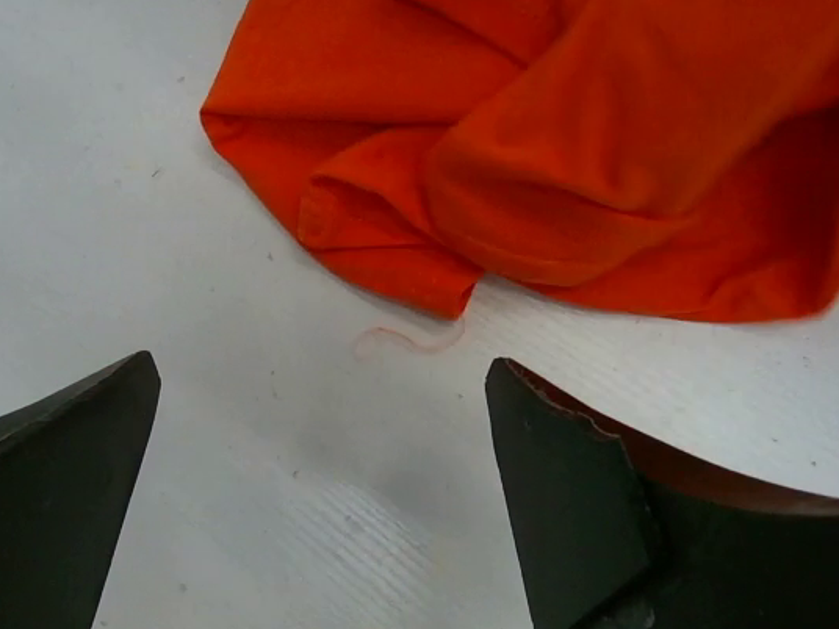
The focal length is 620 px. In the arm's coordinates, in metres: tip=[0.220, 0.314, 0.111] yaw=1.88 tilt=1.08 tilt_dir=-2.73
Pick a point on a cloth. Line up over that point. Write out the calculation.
Cloth: pixel (590, 111)
Going straight down, the gripper lands at: (376, 390)
Gap right in the picture ≈ 0.076 m
Gap up in the picture ≈ 0.083 m
Picture right, in the arm's axes = (cos(yaw), sin(yaw)) = (cos(1.88), sin(1.88)) = (-0.304, 0.953)
Picture up, in the arm's axes = (-sin(yaw), cos(yaw)) = (-0.953, -0.304)
Move = gap right × picture right + gap up × picture up = 0.076 × (-0.304, 0.953) + 0.083 × (-0.953, -0.304) = (-0.102, 0.047) m
New position = tip + move = (0.220, 0.314) + (-0.102, 0.047) = (0.118, 0.361) m
Distance to move = √((-0.102)² + 0.047²) = 0.112 m
Already lined up (within 0.02 m)? 0.112 ≥ 0.02, so no
